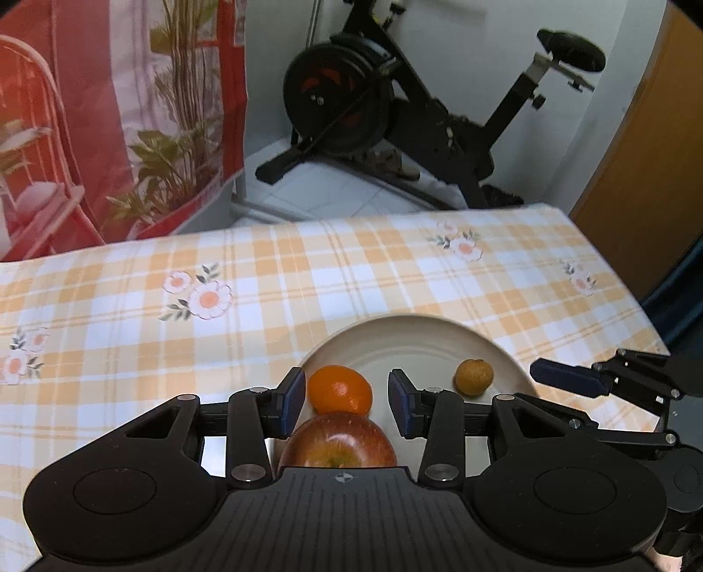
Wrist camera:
Is the small brown fruit near (x=472, y=377) farther from the camera than the exercise bike near (x=396, y=119), or is it the other way around?
exercise bike
What distance separates the red apple near (x=340, y=445) from the camera? Report lengths in inches. Digits only.
5.9
Is the cream plate near (x=421, y=339) more remote from the camera than the spot at (x=522, y=408)? Write 1 for yes and 0 for no.
1
Say the depth of the spot at (x=368, y=243). Report lengths in inches. Digits only.
13.1
Camera distance of the spot at (x=545, y=419)? Report lengths in inches. Digits only.
3.0
Is the distance from the camera to the spot at (x=112, y=139) greater than the distance to the spot at (x=168, y=325)? Write 1 for yes and 0 for no.
1
How much distance separates the camera from the spot at (x=193, y=170)? Report lengths in inches. Digits only.
26.4
Please report the distance between the lens and the spot at (x=570, y=192). Report lengths in inches. Digits only.
38.8
